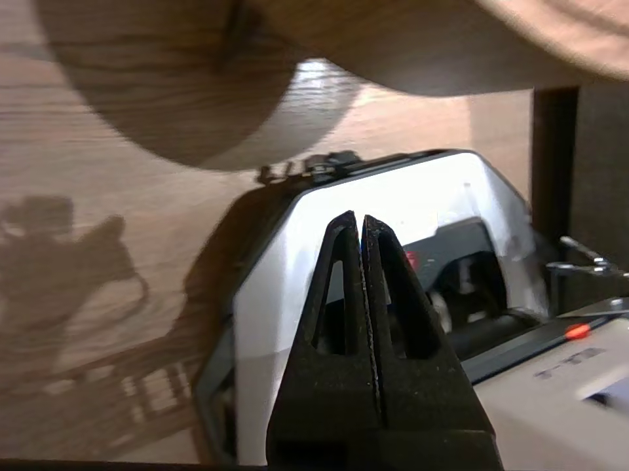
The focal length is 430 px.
distance camera to the point at <181, 203> (cm): 76
measured depth of the point at <561, 388> (cm): 31
the point at <331, 176> distance from viewpoint (cm): 56
the point at <611, 232> camera depth (cm): 83
true distance the point at <531, 396> to the point at <181, 203> (cm): 62
the point at <531, 396> depth value (cm): 32
